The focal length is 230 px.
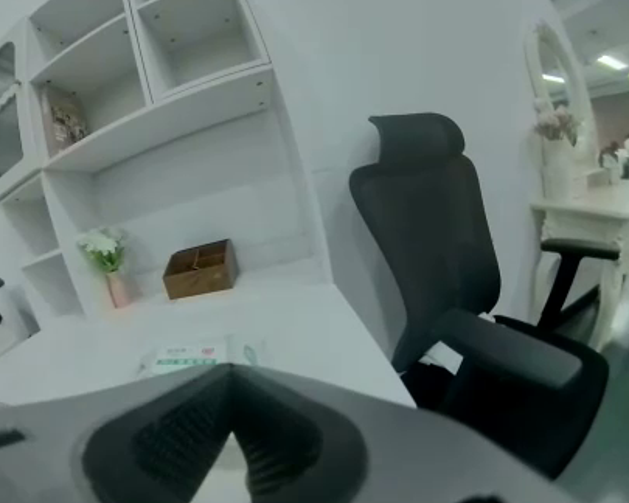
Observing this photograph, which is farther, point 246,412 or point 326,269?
point 326,269

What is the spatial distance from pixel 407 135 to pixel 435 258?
0.346 m

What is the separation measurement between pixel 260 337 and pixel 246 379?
25.0cm

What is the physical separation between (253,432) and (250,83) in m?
0.610

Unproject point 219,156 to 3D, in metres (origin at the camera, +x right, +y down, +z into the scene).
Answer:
(-0.281, -0.303, 0.657)

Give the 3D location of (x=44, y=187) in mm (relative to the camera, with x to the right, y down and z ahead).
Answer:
(-722, -192, 357)

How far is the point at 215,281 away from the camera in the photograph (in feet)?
1.872

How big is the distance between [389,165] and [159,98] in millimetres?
599

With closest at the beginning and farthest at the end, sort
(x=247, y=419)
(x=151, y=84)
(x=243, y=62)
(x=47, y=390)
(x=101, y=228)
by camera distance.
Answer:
(x=247, y=419) → (x=47, y=390) → (x=151, y=84) → (x=101, y=228) → (x=243, y=62)

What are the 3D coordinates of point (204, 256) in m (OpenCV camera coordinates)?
(-0.313, 0.016, 0.620)

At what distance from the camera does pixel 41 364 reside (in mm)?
265

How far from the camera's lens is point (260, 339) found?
32.1 cm

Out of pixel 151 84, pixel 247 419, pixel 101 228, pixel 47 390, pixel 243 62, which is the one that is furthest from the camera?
pixel 243 62

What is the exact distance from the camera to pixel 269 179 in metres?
0.704

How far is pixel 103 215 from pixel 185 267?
402 mm

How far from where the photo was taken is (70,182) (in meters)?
0.454

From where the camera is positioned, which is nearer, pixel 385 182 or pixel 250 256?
pixel 385 182

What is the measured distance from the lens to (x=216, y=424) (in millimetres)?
84

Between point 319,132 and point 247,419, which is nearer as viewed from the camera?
point 247,419

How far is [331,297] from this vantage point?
0.492 meters

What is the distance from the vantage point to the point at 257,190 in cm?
70.3

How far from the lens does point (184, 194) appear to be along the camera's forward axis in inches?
25.94

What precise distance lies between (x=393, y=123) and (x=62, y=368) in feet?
3.350
